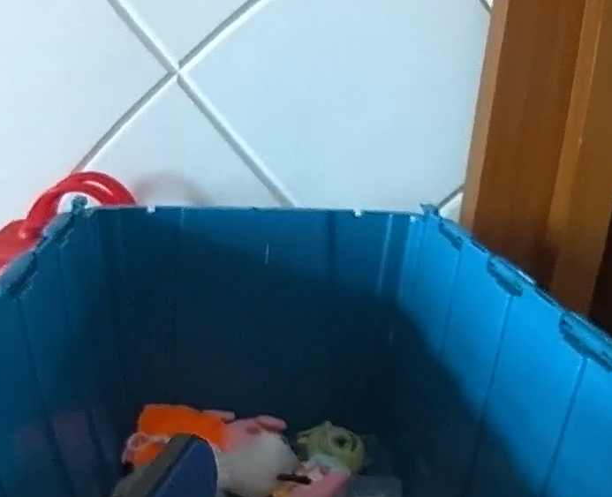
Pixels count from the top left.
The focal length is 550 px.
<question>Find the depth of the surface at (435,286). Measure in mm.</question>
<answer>529</answer>
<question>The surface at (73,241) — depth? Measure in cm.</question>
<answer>47.9</answer>
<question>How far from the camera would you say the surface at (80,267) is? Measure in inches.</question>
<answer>19.3</answer>
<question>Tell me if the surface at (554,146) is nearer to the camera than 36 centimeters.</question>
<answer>no</answer>
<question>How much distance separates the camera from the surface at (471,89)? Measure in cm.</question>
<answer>76.6</answer>
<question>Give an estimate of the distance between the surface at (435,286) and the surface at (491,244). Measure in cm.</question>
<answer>24.1</answer>
